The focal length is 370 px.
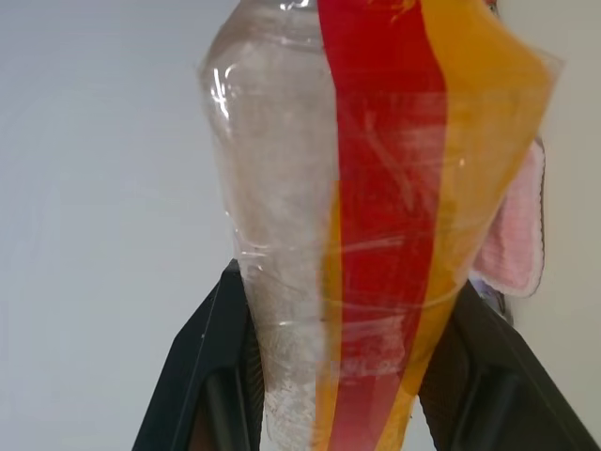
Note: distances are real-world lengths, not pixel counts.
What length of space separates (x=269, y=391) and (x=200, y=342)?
0.022 m

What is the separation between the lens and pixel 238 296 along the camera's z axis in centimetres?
7.0

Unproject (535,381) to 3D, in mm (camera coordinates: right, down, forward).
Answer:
(39, 26, 61)

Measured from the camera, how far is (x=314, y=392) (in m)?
0.072

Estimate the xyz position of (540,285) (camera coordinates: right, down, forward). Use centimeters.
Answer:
(24.4, 5.9, 37.8)

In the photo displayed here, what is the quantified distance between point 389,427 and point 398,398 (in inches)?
0.42

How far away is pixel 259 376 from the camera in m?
0.071

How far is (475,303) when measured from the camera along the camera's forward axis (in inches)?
2.63

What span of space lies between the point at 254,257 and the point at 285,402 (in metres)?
0.033

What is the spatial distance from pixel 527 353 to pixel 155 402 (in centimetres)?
6.2

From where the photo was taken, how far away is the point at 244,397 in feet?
0.207

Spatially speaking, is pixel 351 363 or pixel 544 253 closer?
pixel 351 363

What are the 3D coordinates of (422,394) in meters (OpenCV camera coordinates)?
(0.024, 0.034, 0.075)

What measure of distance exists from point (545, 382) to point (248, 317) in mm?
52

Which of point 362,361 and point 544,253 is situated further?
point 544,253

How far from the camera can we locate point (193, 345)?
62mm

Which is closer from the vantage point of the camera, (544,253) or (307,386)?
(307,386)

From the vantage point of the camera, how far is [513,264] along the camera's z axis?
41.4 centimetres

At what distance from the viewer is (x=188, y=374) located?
0.059m

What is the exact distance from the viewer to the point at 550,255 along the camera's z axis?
36.5 centimetres
